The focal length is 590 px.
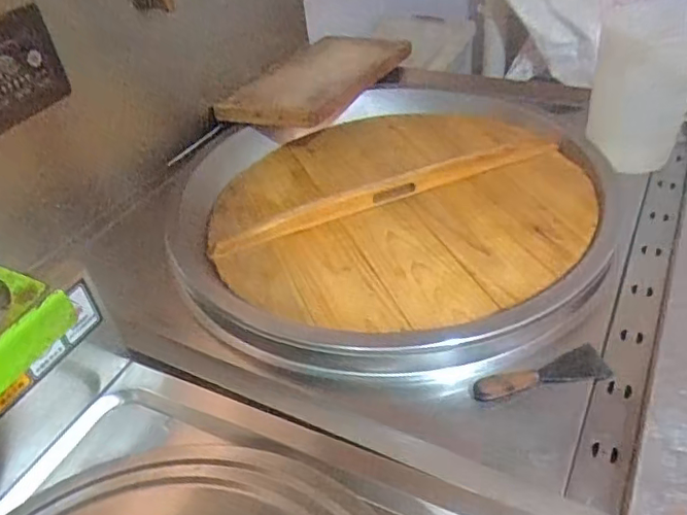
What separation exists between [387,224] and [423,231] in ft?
0.223

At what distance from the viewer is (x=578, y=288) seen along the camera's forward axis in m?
0.868

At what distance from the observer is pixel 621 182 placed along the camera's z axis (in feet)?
3.757

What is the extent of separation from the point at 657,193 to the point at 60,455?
1.086 metres

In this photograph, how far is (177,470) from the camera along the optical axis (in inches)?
23.83

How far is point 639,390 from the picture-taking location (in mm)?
791

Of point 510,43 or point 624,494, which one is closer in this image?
point 624,494

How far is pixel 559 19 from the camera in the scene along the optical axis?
1882 millimetres

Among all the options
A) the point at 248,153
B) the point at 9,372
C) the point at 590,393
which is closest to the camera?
the point at 9,372

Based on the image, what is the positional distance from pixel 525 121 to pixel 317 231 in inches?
20.77

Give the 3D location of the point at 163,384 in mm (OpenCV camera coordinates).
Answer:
(-229, 162, 755)

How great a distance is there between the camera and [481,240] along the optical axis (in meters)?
0.978

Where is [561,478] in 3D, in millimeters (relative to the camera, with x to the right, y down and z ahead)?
(250, 252, 678)

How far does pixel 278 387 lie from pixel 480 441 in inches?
10.70

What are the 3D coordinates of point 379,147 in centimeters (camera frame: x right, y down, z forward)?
(7.6, -23.0, 124.5)

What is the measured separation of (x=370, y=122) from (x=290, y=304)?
23.39 inches

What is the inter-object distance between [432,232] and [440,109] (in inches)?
17.89

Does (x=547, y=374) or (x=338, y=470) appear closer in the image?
(x=338, y=470)

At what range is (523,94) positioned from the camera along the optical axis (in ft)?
4.403

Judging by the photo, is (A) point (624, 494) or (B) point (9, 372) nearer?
(B) point (9, 372)

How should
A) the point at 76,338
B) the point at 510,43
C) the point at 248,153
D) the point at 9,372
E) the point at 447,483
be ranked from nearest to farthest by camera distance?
the point at 9,372 < the point at 447,483 < the point at 76,338 < the point at 248,153 < the point at 510,43

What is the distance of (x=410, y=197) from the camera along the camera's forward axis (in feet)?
3.621

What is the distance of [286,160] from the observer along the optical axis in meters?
1.263
